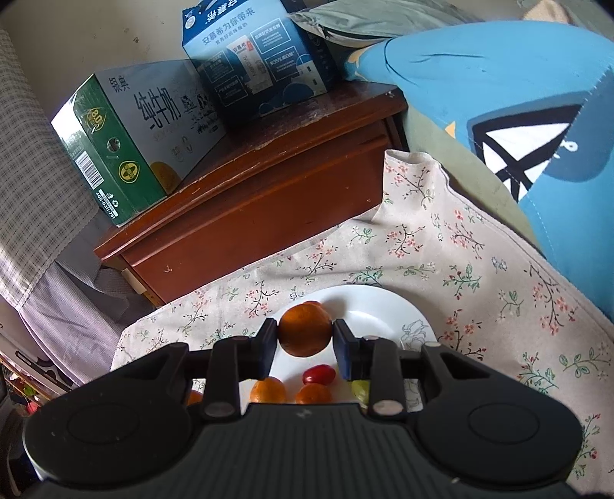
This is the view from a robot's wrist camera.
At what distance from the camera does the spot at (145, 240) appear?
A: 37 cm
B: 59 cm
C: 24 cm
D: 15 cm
A
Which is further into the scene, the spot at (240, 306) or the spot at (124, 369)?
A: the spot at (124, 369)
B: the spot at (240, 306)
B
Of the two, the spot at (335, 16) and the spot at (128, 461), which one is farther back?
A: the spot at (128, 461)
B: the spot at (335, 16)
B
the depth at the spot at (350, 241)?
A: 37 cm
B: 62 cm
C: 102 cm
A
